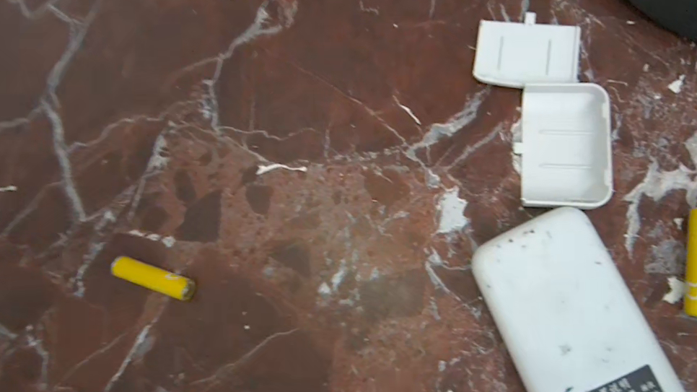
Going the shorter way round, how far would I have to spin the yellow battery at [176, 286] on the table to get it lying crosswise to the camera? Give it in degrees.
16

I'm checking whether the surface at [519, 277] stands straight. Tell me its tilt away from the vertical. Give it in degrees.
89

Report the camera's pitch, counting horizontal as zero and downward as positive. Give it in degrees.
72

